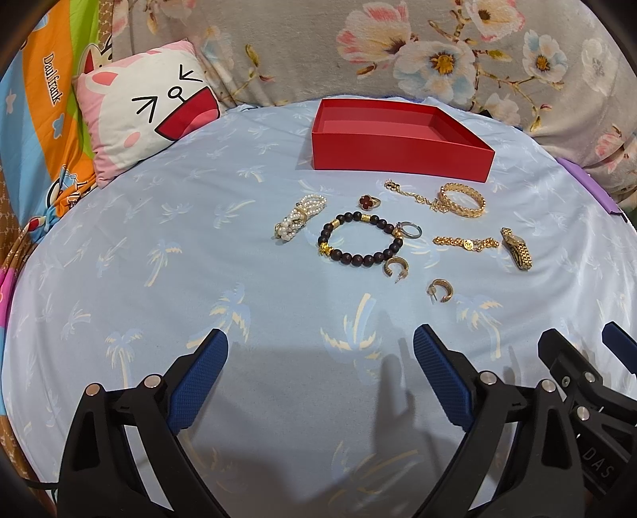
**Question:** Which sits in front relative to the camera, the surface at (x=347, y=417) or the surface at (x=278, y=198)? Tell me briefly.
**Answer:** The surface at (x=347, y=417) is closer.

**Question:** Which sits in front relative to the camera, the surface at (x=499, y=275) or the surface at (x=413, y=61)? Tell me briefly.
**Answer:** The surface at (x=499, y=275) is closer.

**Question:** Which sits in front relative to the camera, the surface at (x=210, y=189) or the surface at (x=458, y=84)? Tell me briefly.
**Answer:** The surface at (x=210, y=189) is closer.

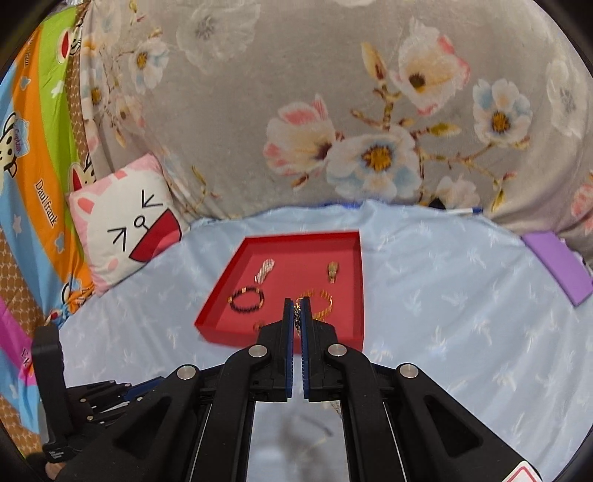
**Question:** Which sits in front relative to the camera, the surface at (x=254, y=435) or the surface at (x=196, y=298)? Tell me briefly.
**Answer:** The surface at (x=254, y=435) is closer.

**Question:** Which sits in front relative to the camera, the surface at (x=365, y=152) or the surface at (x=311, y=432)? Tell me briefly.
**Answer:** The surface at (x=311, y=432) is closer.

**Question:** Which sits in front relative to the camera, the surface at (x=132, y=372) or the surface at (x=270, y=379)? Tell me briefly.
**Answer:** The surface at (x=270, y=379) is closer.

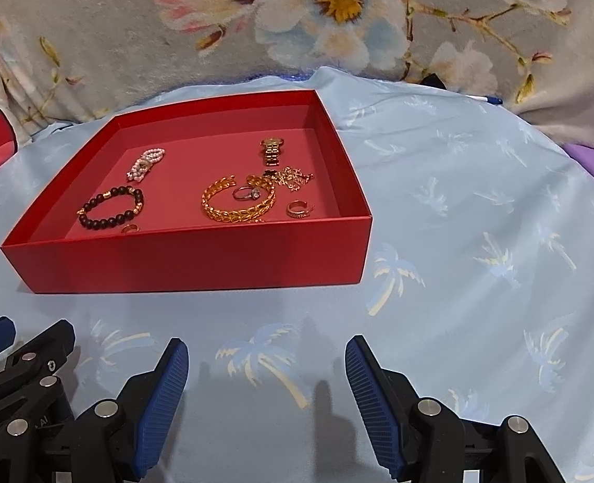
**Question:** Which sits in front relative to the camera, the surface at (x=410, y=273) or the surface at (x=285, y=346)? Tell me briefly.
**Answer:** The surface at (x=285, y=346) is closer.

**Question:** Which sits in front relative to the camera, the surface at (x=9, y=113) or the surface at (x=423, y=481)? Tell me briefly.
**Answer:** The surface at (x=423, y=481) is closer.

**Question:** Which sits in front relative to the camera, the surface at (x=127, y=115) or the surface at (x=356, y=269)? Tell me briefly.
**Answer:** The surface at (x=356, y=269) is closer.

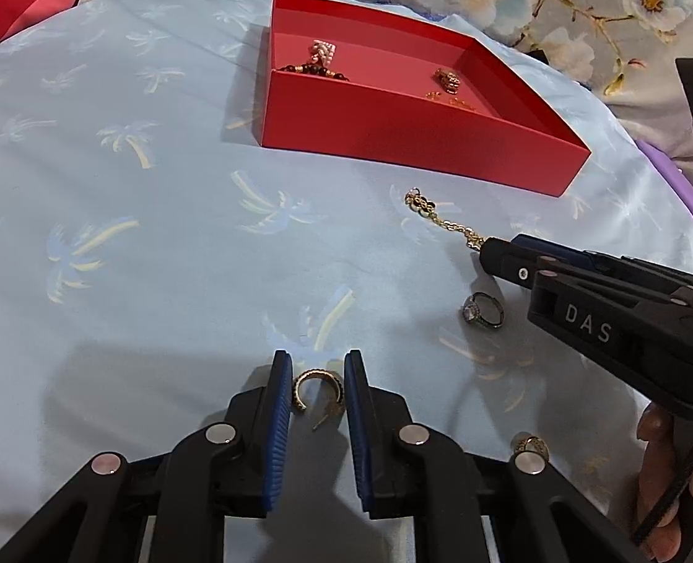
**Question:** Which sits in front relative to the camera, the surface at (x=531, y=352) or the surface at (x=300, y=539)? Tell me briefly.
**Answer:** The surface at (x=300, y=539) is closer.

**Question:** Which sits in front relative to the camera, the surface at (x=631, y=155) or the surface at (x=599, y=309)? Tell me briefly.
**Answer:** The surface at (x=599, y=309) is closer.

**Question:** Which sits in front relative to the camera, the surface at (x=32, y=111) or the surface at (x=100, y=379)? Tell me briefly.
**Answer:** The surface at (x=100, y=379) is closer.

